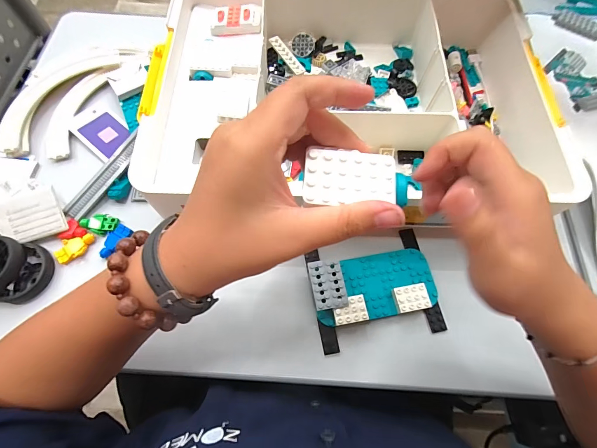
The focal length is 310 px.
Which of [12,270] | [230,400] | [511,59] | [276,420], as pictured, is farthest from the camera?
[511,59]

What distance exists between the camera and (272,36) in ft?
1.434

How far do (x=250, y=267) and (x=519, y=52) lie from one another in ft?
1.392

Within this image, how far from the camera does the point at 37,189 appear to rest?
0.340 meters

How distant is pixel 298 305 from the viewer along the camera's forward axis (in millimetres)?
320

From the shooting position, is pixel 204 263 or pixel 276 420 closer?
pixel 204 263

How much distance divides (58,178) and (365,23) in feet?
1.491

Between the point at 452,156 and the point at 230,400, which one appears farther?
the point at 230,400

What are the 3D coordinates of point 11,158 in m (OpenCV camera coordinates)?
(-0.344, -0.079, 0.373)

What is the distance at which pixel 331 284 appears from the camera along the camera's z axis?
30.7 centimetres

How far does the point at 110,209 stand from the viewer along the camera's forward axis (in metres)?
0.356

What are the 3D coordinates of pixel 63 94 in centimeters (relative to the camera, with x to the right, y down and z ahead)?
(-30.9, -16.9, 41.0)

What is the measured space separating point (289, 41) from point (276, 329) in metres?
0.384

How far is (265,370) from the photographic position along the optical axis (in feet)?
0.982

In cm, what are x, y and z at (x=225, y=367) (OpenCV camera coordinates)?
(-6.9, 13.7, 29.8)

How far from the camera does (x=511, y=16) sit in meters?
0.389

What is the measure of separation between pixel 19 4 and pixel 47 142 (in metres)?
1.074

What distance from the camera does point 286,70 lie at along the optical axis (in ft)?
1.403

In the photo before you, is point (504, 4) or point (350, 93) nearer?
point (350, 93)

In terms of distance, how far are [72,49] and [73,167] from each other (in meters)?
0.201

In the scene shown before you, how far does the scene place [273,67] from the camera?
0.424 m

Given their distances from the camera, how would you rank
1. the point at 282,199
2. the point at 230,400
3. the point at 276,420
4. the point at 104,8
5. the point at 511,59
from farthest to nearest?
the point at 104,8, the point at 511,59, the point at 230,400, the point at 276,420, the point at 282,199

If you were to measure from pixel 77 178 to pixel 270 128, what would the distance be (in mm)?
343
